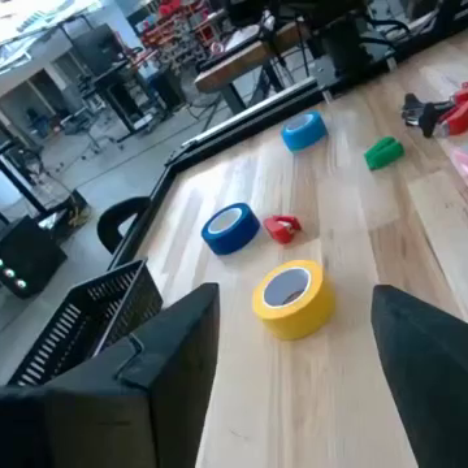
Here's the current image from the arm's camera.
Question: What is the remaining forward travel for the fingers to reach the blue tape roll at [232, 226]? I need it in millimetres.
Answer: 328

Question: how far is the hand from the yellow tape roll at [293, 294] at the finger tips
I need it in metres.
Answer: 0.212

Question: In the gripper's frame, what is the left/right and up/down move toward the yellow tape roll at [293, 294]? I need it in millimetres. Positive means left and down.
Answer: (-10, 94)

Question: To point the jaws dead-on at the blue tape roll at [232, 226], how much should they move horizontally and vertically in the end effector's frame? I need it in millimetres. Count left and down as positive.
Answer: (47, 86)

